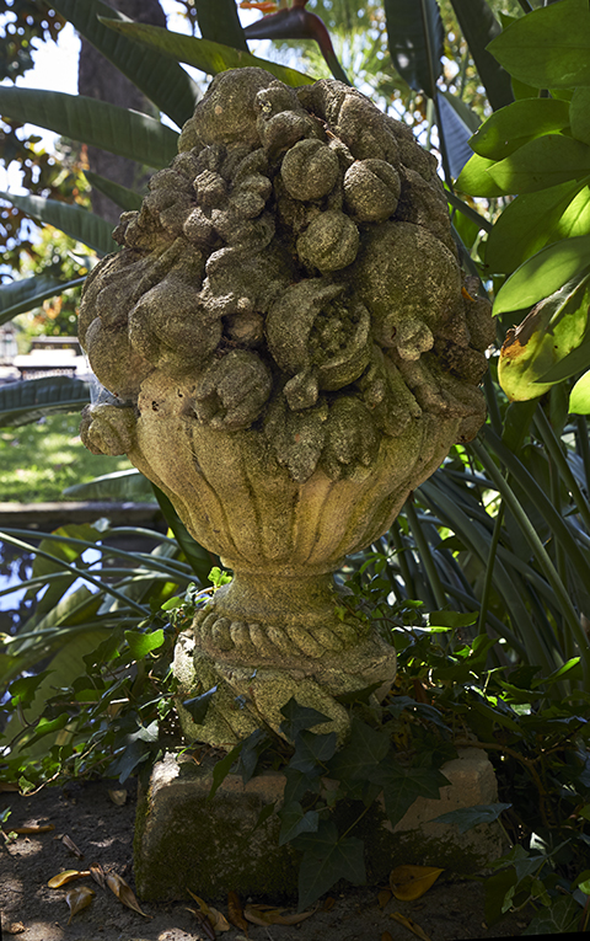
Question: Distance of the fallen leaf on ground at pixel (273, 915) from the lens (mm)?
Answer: about 1058 millimeters

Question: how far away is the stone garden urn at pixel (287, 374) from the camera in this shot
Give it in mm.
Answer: about 1052 millimeters

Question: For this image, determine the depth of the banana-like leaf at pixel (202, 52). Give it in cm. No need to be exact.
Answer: about 134 centimeters

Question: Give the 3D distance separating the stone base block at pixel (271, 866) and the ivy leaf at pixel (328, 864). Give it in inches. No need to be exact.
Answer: about 5 inches

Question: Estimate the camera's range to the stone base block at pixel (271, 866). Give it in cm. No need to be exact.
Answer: about 109 centimeters

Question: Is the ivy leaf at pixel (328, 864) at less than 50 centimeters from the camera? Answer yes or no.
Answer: no

